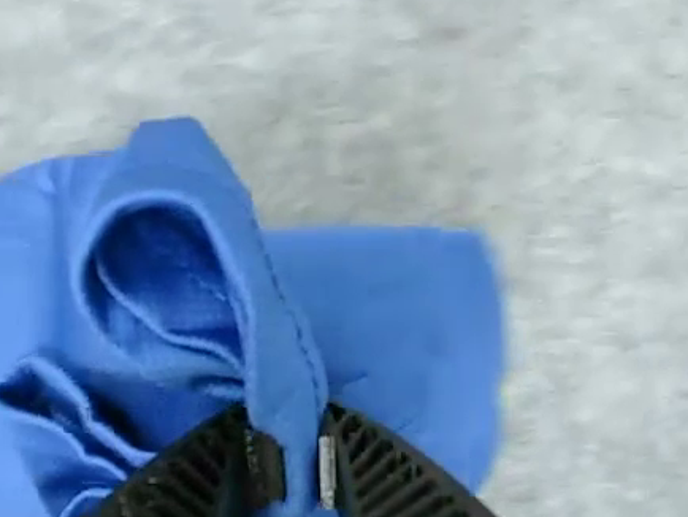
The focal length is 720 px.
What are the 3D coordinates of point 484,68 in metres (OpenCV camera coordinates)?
(0.055, -0.075, 0.292)

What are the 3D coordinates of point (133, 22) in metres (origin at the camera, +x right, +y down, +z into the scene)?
(-0.072, -0.080, 0.250)

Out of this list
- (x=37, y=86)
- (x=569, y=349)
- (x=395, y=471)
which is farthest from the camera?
(x=569, y=349)

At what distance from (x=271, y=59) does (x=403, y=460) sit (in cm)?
19.0

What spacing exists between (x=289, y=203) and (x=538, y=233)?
10.1 centimetres

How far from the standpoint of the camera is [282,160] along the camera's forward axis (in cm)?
26.0

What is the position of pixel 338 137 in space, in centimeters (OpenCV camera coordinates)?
(-0.2, -4.4, 26.8)

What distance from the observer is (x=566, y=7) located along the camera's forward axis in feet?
1.018

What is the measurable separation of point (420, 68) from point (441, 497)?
0.703ft

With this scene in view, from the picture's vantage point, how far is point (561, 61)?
30.5 centimetres

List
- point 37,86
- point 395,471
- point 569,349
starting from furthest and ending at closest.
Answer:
point 569,349 > point 37,86 > point 395,471

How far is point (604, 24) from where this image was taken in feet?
1.035

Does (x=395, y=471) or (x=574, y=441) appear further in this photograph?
(x=574, y=441)

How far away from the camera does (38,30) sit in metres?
0.240

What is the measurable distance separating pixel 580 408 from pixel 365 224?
112 mm

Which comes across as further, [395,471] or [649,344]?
[649,344]

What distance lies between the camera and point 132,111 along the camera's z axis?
0.245 metres

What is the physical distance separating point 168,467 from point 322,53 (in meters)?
0.197

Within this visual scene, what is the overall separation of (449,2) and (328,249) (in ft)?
0.418

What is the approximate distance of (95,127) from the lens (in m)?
0.241

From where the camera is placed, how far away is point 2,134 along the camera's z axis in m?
0.232

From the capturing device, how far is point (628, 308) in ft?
0.971
